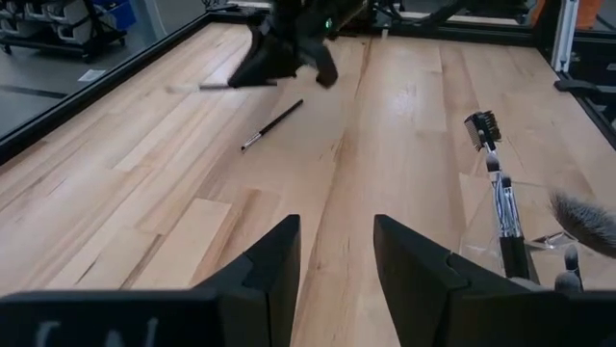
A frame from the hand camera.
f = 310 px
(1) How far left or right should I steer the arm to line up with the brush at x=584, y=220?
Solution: 11.4 cm to the right.
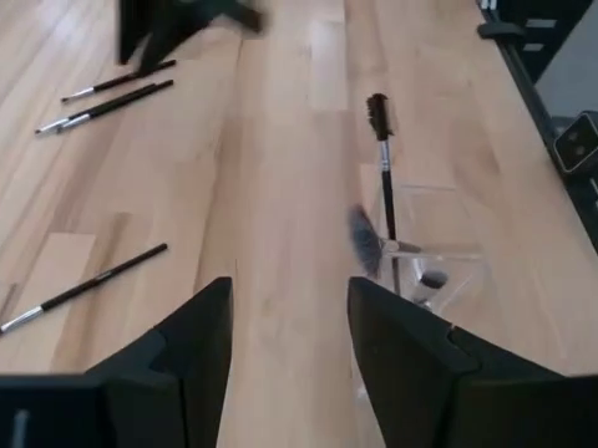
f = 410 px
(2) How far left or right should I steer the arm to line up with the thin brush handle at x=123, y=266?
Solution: 12.0 cm to the left.
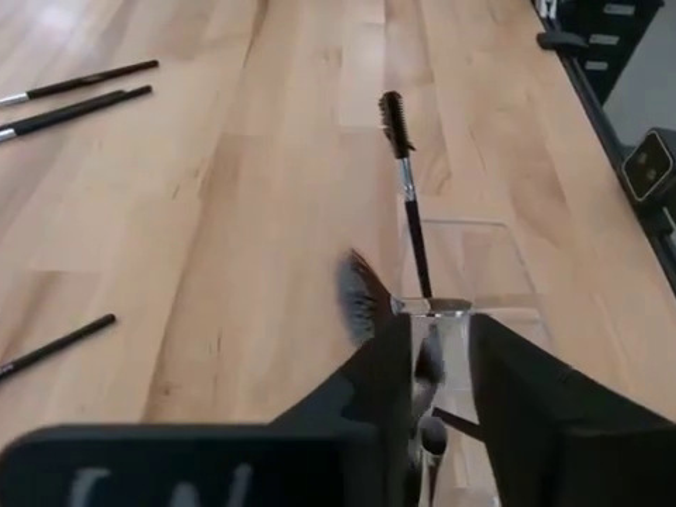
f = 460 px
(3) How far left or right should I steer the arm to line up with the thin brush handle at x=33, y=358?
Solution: 21.0 cm to the left.
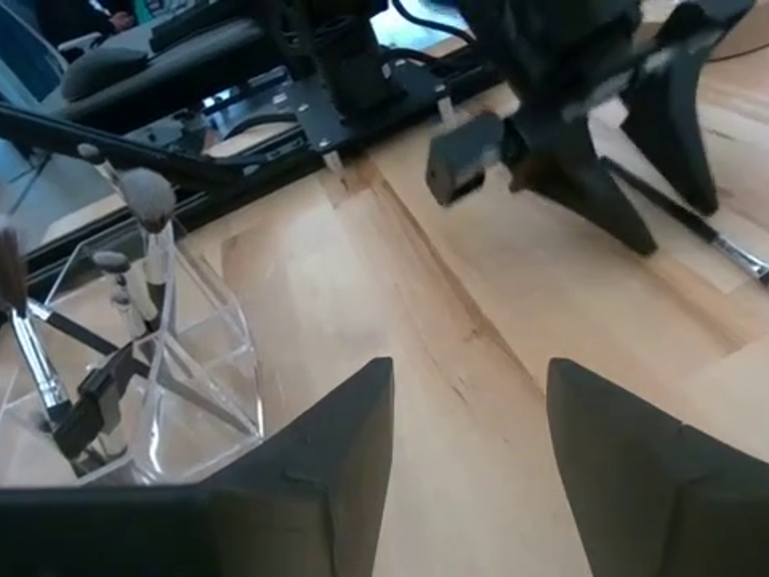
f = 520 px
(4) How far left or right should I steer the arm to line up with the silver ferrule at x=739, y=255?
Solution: 13.5 cm to the right.
